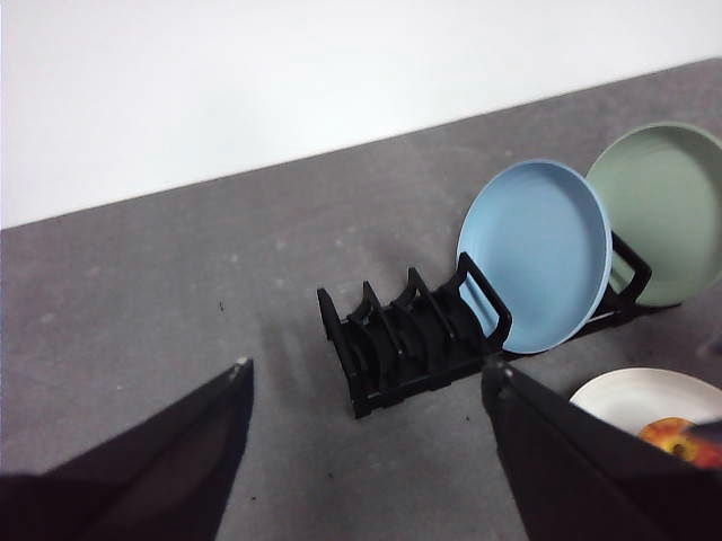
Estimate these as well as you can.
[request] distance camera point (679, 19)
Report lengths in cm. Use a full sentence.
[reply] From the lens, point (679, 19) is about 89.9 cm away.
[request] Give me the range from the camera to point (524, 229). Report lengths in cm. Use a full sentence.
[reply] Point (524, 229) lies at roughly 55.5 cm from the camera.
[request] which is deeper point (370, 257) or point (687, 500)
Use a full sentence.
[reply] Checking point (370, 257) against point (687, 500), the farther from the camera turns out to be point (370, 257).
